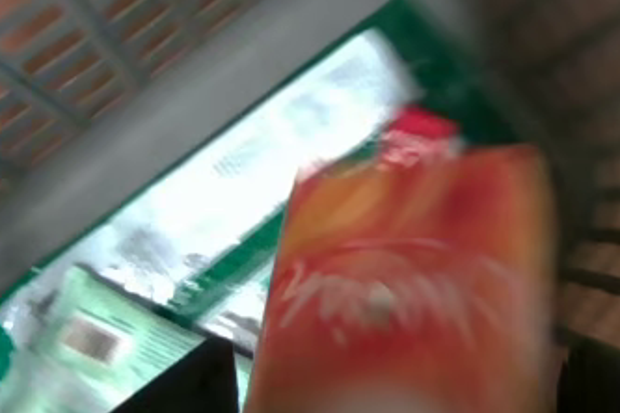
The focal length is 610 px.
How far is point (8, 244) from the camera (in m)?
0.301
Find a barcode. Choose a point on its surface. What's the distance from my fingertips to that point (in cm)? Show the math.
Where the fingertips would meet: pixel (388, 371), depth ≈ 9.5 cm
Barcode: pixel (84, 335), depth ≈ 28.5 cm
Ahead = object depth - fingertip depth = 28.5 - 9.5 = 19.0 cm
Right of the fingertips ≈ -14.6 cm
Down from the fingertips ≈ 5.1 cm
Distance = √(ahead² + right² + down²) = √(19.0² + (-14.6)² + 5.1²) = 24.5 cm
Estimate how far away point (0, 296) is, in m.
0.296
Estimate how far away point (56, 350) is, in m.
0.281
